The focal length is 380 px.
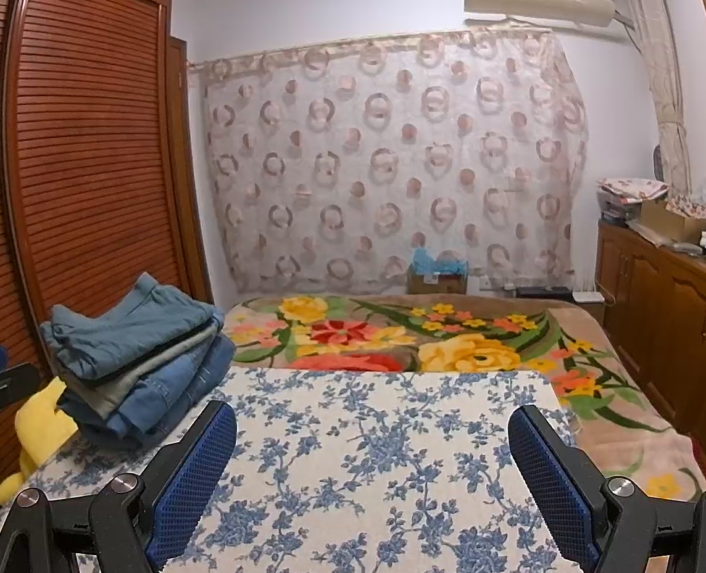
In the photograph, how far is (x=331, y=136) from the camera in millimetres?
2098

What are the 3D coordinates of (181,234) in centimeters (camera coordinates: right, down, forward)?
(-69.0, -21.4, 140.8)

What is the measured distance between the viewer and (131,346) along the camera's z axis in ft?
1.338

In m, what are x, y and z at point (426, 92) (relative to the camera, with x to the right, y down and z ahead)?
(0.398, -1.100, 1.918)

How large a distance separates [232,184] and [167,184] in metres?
1.016

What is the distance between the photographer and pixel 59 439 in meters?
0.511

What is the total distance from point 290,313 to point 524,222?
1400 millimetres

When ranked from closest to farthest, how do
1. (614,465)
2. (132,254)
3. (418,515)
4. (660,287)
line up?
(418,515), (614,465), (132,254), (660,287)

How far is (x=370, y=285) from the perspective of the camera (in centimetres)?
234.1

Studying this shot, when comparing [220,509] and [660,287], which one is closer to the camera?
[220,509]

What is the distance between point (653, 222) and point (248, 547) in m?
1.946

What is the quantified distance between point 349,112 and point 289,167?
48.9cm

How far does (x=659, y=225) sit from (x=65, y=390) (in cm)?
207.9

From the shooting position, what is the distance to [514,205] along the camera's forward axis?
1.990 meters

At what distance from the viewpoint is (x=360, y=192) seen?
2177mm

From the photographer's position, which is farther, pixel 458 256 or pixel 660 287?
pixel 458 256

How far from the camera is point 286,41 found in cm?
196.5

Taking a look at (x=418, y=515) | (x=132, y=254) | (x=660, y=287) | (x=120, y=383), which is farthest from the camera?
(x=660, y=287)

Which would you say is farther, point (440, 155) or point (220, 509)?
point (440, 155)

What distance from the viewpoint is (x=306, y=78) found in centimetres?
201.0

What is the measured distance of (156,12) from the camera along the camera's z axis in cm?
106.4

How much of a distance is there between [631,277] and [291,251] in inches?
78.09

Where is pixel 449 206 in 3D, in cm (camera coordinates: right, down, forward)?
(55.0, -46.0, 210.3)
